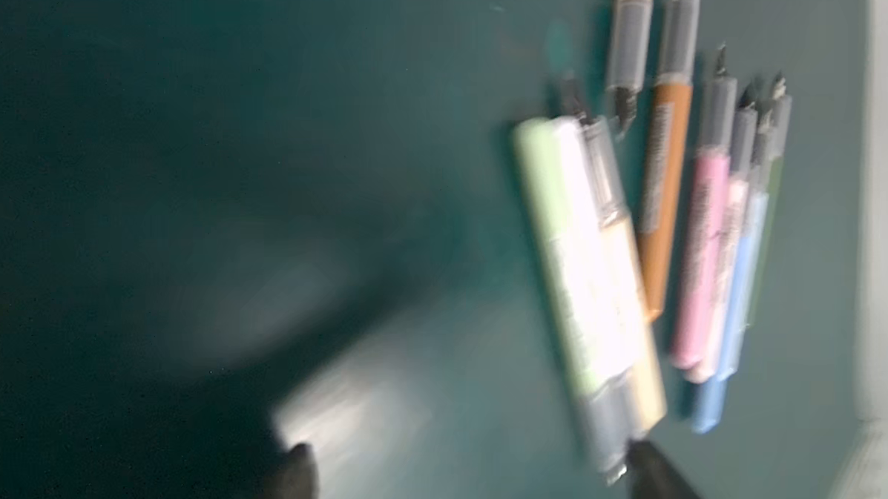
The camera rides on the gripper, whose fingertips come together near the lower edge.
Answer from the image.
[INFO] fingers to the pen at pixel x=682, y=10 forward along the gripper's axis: 12.8 cm.
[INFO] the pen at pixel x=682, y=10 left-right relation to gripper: Right.
